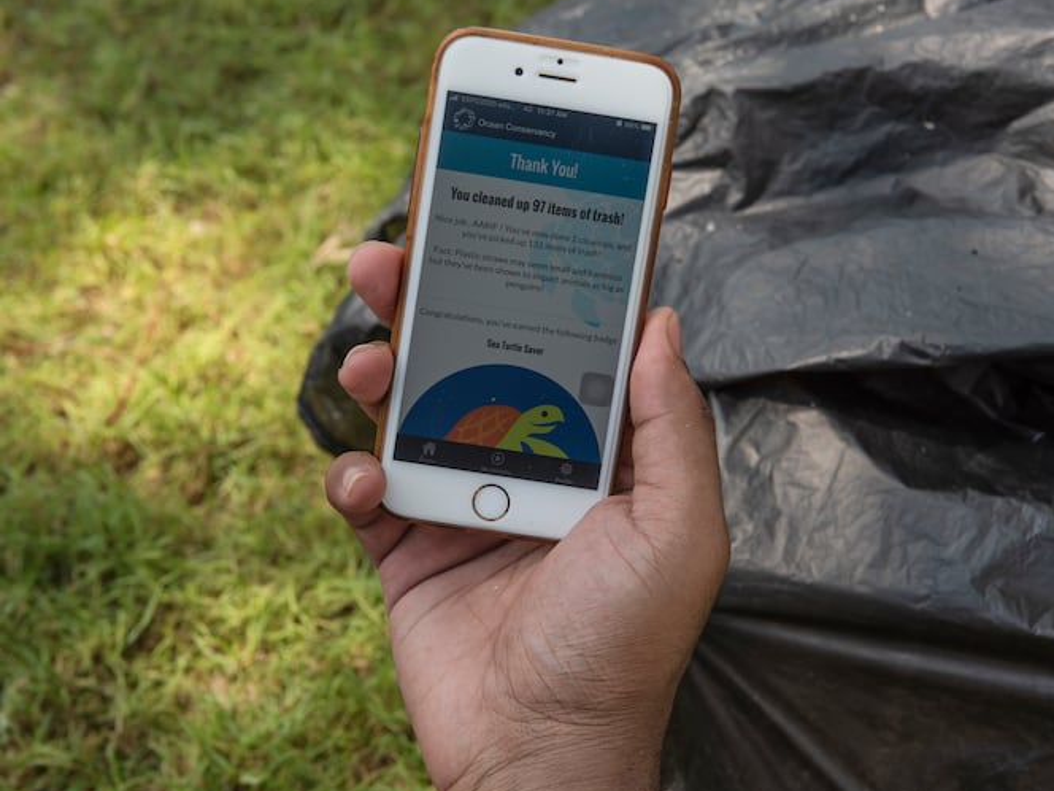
(1) Can u tell how long the white iphone @ (524, 281) is
A rough figure will do.
Solution: 5in
(2) Determine whether the white iphone @ (524, 281) is narrower than 4.9in. True or false?
Solution: true
(3) From this vantage point, how far off is the white iphone @ (524, 281)? A rough figure will do.
Solution: 20in
